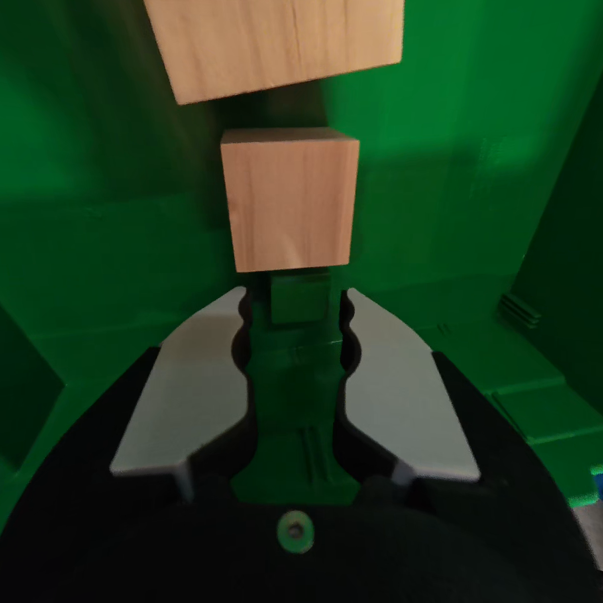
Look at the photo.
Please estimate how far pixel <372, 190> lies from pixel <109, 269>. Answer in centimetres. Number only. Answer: 12.2
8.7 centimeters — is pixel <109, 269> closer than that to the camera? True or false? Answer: false
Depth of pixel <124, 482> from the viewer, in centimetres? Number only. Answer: 5.9
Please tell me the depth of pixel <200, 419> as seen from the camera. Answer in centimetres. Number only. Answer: 7.2
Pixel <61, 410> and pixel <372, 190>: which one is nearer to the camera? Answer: pixel <372, 190>
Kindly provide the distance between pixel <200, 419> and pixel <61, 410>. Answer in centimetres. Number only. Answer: 14.5
